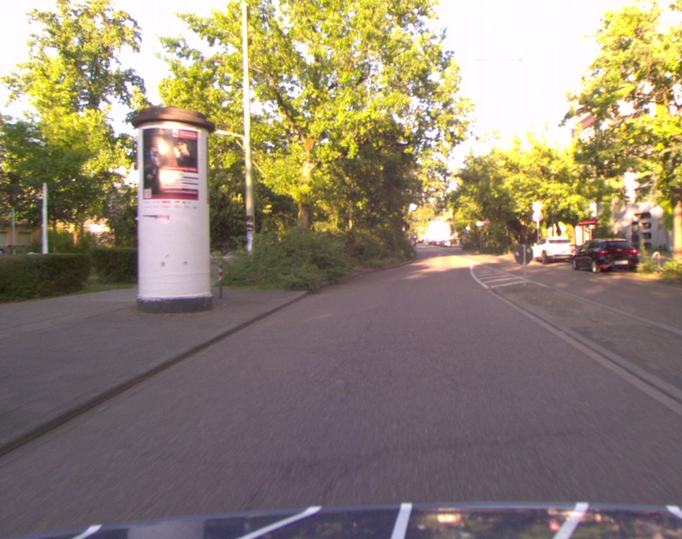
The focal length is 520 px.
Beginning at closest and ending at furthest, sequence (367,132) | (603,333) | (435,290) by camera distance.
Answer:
1. (603,333)
2. (435,290)
3. (367,132)

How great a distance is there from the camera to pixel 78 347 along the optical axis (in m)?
8.62

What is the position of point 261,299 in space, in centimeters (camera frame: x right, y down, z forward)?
(-204, 81, 1486)

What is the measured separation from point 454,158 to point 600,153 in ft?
32.8

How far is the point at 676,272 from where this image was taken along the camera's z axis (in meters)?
15.6

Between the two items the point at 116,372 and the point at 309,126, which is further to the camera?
the point at 309,126

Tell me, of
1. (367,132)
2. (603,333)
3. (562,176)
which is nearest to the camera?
(603,333)

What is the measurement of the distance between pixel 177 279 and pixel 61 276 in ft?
19.0

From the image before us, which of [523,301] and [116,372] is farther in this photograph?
[523,301]

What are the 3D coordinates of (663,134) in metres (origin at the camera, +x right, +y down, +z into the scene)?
(9.77, -4.05, 14.29)

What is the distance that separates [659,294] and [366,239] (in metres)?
19.9

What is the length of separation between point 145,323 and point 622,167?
49.9ft

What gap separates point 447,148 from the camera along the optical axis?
2358 centimetres

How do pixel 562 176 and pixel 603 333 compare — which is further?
pixel 562 176

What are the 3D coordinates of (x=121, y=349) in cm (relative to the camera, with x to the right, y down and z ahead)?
(-322, 118, 844)

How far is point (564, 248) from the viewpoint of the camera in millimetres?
27440

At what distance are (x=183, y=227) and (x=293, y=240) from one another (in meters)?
8.58

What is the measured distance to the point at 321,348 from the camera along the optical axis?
8.39 metres

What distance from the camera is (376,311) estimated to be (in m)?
12.3

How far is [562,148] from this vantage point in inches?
1159

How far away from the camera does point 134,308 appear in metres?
12.7

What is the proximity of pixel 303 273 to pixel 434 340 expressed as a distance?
9156 millimetres

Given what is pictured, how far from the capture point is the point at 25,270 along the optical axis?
13.9 m
